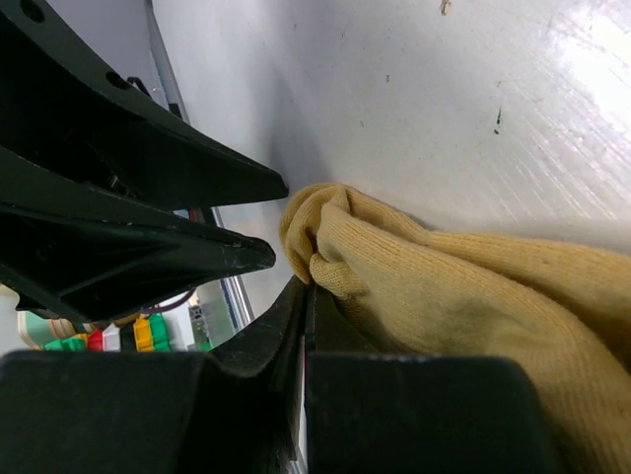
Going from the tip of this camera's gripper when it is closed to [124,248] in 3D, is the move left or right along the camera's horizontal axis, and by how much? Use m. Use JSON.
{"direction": "left", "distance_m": 0.067}

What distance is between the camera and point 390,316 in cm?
9.6

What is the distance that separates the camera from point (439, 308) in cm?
8.1

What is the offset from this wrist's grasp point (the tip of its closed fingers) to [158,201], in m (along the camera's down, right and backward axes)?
(-0.035, -0.075, -0.039)

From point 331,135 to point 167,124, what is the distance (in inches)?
2.85

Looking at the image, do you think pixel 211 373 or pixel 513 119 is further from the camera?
pixel 513 119

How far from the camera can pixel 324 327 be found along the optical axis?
0.305 feet

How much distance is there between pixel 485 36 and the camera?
0.224 ft

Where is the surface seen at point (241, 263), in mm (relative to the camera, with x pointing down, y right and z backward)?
(11, -33, -153)

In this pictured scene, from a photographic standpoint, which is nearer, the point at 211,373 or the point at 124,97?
the point at 211,373

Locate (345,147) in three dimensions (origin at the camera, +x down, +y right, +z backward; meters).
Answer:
(-0.028, 0.007, -0.123)

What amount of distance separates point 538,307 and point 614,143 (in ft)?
0.09

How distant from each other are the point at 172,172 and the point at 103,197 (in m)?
0.05

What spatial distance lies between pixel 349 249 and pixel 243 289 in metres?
0.26

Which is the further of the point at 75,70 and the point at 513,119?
the point at 75,70

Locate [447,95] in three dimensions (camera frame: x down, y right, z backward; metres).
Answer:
(-0.029, 0.026, -0.080)

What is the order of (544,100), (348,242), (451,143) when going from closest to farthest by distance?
(544,100), (451,143), (348,242)

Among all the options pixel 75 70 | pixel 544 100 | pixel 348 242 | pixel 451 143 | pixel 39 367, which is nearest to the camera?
pixel 39 367

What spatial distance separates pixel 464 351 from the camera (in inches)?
3.22

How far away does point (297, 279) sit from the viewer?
13.5cm

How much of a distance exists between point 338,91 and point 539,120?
0.226ft

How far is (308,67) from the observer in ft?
0.44

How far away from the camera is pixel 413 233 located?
0.09 metres

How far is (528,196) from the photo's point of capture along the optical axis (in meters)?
0.07

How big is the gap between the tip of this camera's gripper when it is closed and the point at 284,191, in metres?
0.05

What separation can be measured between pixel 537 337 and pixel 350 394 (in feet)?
0.15

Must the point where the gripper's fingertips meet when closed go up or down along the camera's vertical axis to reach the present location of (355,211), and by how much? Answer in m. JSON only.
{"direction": "up", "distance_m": 0.025}
